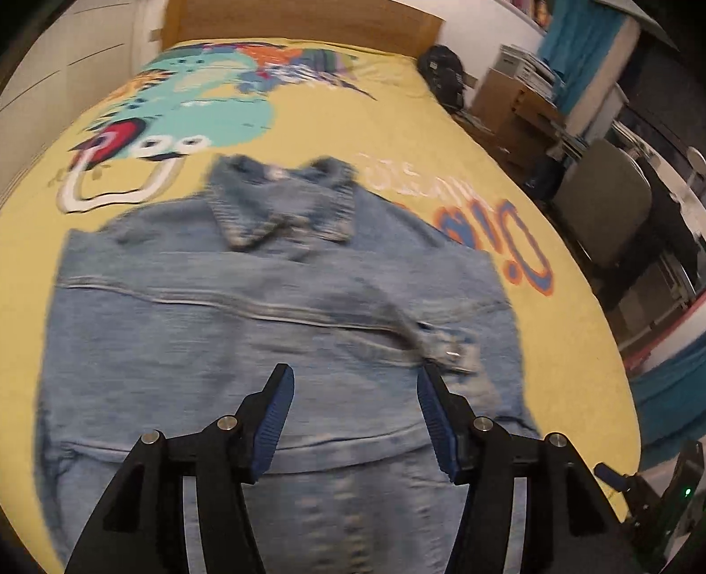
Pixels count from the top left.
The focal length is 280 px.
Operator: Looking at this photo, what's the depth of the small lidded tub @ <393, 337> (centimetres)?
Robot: Small lidded tub not found
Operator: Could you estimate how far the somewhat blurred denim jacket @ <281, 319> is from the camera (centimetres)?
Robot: 21.1 cm
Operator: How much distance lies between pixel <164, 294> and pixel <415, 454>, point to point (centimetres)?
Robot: 23.9 cm
